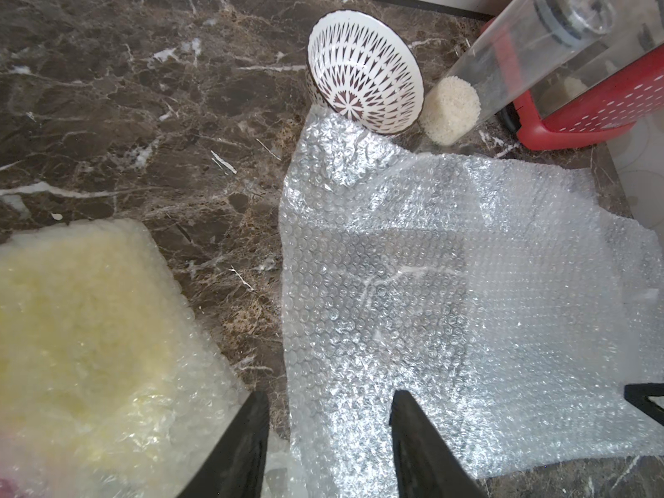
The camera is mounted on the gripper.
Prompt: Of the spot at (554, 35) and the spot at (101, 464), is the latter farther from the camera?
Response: no

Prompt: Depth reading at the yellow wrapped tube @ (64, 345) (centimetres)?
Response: Its depth is about 11.4cm.

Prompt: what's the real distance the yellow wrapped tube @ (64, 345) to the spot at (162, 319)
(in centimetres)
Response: Approximately 3.8cm.

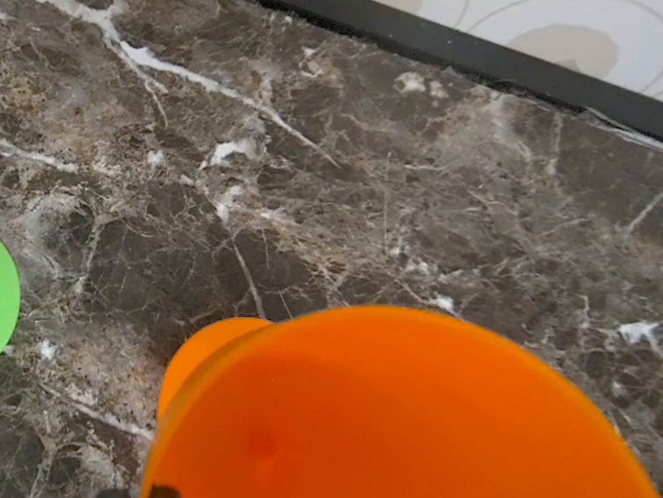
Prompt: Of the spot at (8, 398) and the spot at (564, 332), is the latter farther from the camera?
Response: yes

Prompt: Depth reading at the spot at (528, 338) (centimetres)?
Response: Its depth is about 33.8cm.

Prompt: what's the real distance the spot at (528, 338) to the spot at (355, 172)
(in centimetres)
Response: Approximately 11.1cm.

